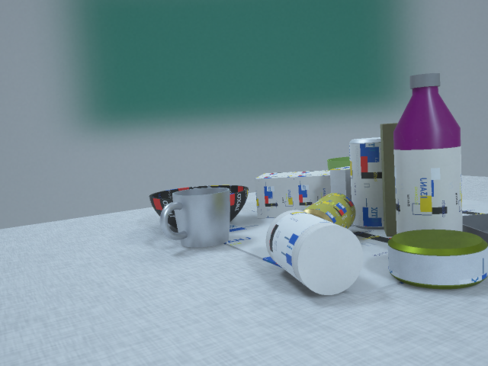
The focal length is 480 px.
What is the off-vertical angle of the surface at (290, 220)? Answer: 62°
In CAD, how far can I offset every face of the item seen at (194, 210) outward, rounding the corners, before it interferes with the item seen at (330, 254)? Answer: 10.5 cm
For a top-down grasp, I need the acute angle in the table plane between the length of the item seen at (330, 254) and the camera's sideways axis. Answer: 75°
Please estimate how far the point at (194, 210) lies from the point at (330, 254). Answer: 24.3 cm
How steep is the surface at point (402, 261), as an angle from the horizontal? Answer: 90°
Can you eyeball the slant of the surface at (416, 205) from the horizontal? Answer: 90°
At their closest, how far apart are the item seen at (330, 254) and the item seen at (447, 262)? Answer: 3.5 cm
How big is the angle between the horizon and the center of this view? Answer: 6°
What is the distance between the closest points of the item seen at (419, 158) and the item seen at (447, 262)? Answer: 1.2 cm
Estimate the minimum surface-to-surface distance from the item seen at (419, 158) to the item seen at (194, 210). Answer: 21.2 cm
